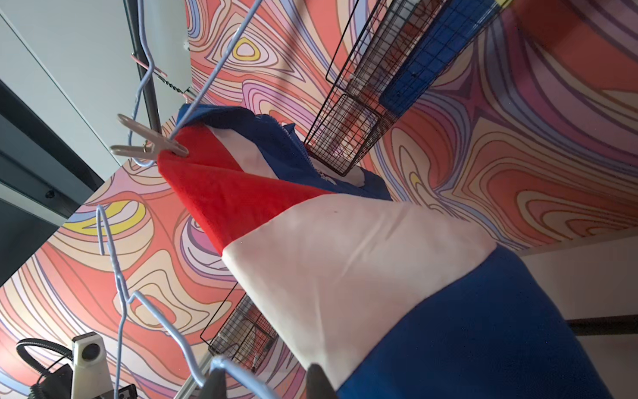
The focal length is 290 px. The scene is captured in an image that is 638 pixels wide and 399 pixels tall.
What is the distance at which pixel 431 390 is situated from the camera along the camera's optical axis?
139 millimetres

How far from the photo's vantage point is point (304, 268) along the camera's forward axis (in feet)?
0.53

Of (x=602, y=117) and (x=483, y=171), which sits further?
(x=483, y=171)

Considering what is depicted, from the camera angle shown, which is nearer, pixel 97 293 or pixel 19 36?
pixel 97 293

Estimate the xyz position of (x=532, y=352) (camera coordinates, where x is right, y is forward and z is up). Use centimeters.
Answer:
(10.5, 16.4, -7.2)

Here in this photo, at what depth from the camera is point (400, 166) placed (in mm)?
729

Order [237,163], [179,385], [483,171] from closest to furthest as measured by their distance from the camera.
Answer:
1. [237,163]
2. [483,171]
3. [179,385]

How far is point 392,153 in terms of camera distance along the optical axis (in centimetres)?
71.6

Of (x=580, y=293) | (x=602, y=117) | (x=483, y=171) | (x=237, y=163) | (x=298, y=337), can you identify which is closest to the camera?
(x=298, y=337)

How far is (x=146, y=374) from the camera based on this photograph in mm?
685

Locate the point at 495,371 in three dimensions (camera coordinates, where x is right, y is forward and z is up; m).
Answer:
(0.085, 0.155, -0.079)

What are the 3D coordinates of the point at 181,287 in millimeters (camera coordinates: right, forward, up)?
(-403, 779, -240)

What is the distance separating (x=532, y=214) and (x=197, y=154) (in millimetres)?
630

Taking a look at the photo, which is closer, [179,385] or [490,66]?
[490,66]

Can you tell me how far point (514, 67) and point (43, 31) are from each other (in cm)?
205.6

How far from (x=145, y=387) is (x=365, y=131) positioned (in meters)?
0.81

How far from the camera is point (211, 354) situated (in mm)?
709

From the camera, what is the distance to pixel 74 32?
1.49 meters

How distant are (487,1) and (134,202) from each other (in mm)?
899

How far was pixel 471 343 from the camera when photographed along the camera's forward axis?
0.519 ft

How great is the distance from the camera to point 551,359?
0.17m

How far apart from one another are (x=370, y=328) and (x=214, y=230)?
99 mm

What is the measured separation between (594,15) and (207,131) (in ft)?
1.47
